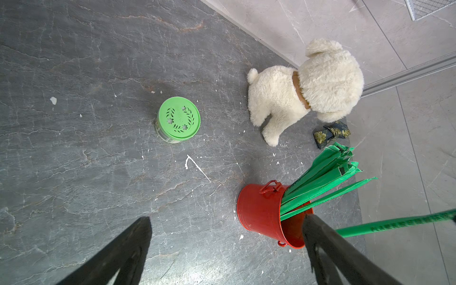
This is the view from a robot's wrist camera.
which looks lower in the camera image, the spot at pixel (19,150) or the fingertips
the fingertips

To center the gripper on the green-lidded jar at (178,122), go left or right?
left

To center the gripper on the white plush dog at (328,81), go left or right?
right

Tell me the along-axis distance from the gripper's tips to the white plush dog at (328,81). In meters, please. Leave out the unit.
0.242

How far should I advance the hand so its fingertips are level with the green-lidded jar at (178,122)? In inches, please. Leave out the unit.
6.8

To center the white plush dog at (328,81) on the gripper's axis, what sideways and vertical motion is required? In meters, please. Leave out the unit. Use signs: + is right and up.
0.186, 0.040

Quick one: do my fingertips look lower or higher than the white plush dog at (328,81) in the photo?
lower

